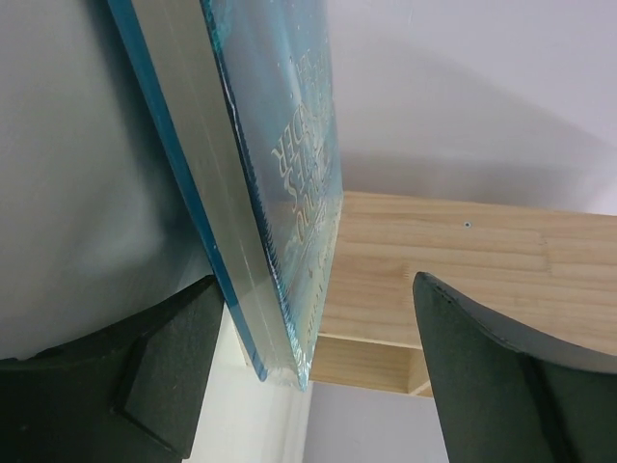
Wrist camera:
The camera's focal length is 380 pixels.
Operator: Give the along-axis distance from the fingertip plane to the bright blue book.
Robot: 7mm
Operator: How far must I translate sideways so my jaws align with the bright blue book?
[1] left: 20mm [2] right: 20mm
Robot: [1]
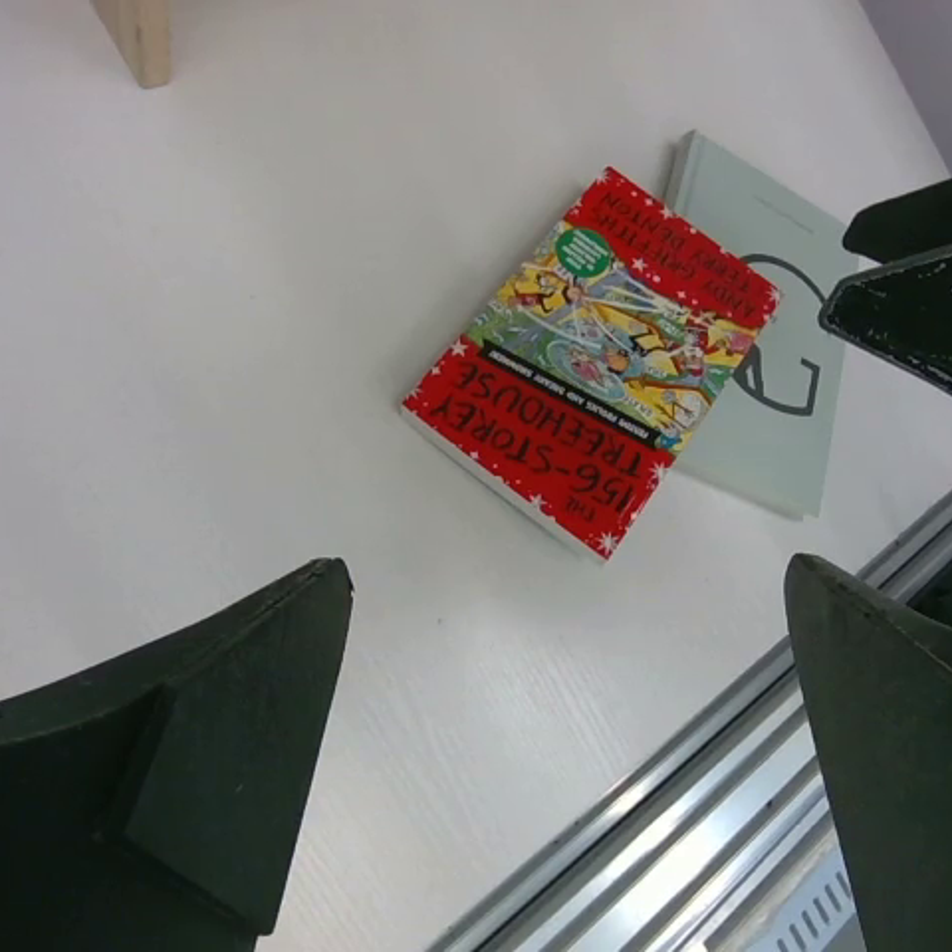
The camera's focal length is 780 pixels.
Operator: Give the along-axis distance from the fingertip plane to the book located at (x=582, y=381).
[1] 622mm [2] 226mm [3] 375mm
Robot: [2]
Operator: How far must I translate sideways so my jaws align with the book located at (x=582, y=381)?
Robot: right: 9mm
